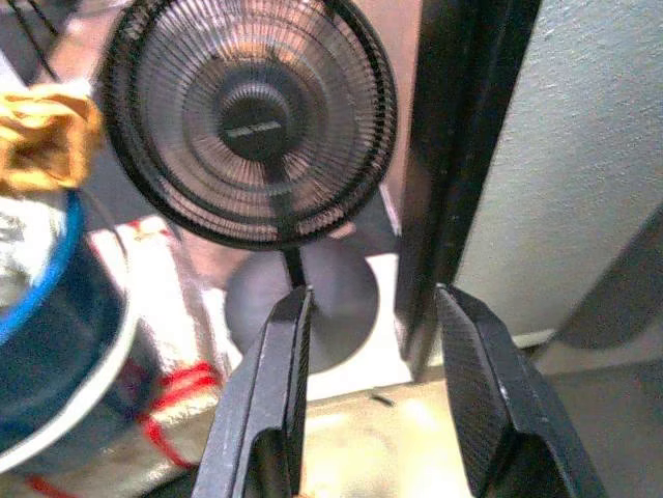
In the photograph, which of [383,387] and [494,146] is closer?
[494,146]

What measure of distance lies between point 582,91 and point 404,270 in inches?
13.72

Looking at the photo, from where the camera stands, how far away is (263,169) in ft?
1.78

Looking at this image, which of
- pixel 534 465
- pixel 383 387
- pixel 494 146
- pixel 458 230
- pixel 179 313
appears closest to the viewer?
pixel 534 465

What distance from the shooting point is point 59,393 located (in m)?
0.41

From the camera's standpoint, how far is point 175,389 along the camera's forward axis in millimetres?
588

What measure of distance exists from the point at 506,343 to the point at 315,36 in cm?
47.2

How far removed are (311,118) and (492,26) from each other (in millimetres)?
248

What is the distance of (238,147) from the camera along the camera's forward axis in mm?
519

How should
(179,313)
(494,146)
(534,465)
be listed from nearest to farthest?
1. (534,465)
2. (494,146)
3. (179,313)

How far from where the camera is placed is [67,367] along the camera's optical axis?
0.41 metres

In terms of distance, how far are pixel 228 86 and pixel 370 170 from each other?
0.21 m

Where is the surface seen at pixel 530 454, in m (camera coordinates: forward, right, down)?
(0.068, 0.032, 0.034)

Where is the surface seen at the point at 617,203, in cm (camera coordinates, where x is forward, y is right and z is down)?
(56.4, 38.5, -5.6)

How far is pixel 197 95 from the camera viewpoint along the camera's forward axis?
490mm

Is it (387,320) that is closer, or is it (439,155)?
(439,155)

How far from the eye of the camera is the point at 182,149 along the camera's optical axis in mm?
518

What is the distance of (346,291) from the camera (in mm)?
896

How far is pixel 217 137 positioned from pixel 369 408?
1.950 ft

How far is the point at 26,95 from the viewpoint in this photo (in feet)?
1.16

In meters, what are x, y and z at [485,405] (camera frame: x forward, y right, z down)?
(0.076, 0.027, 0.029)

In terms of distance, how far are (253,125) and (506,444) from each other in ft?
1.61

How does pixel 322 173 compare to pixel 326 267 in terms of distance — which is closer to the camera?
pixel 322 173
